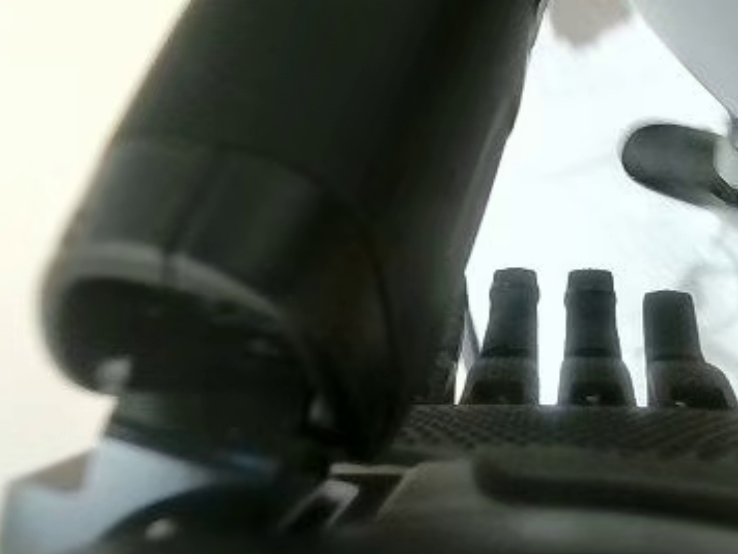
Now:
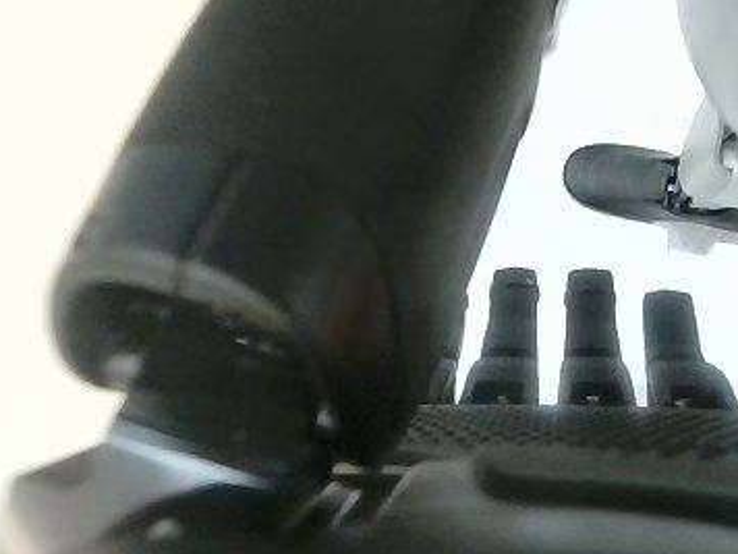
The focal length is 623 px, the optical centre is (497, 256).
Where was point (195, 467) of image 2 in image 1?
moved
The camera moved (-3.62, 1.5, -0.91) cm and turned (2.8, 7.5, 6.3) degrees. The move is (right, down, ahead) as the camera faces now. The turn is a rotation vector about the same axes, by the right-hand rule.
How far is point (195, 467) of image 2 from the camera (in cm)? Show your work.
In image 1: it moved, so can't triangulate
Depth by eye ~ 6.0 cm
